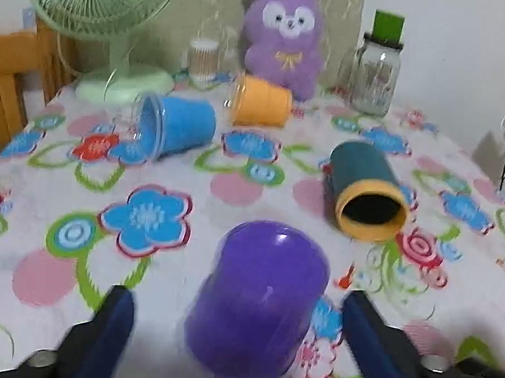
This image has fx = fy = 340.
Q: If the true camera distance of the purple plush toy were mistakenly recorded as the distance of the blue cup at (171, 125), would the recorded value for the blue cup at (171, 125) be too low or too high?
A: Too high
Q: In standard pixel coordinates, does the purple cup at (288, 278) have a larger x-coordinate than the blue cup at (171, 125)?
A: Yes
Q: If the picture were flipped upside down, would the purple plush toy be above the orange cup at (258, 102)?
A: No
Q: To stack the orange cup at (258, 102) on top of the blue cup at (171, 125), which way across the picture must the orange cup at (258, 102) be moved, right or left?
A: Left
Q: If the blue cup at (171, 125) were moved to exactly where the purple plush toy is, would it look smaller in the photo?
A: Yes
Q: Trimming the image from the bottom edge upward, which of the purple cup at (288, 278) or the blue cup at (171, 125) stays visible longer?
A: The blue cup
